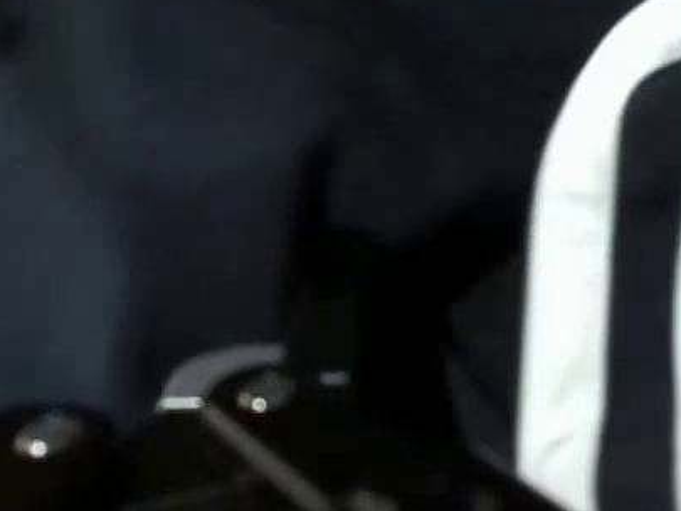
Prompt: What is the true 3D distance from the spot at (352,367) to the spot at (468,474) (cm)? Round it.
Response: 3

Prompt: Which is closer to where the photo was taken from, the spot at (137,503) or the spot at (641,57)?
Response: spot at (137,503)

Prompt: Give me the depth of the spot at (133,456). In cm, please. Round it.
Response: 12

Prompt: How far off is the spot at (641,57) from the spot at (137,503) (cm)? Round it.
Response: 8

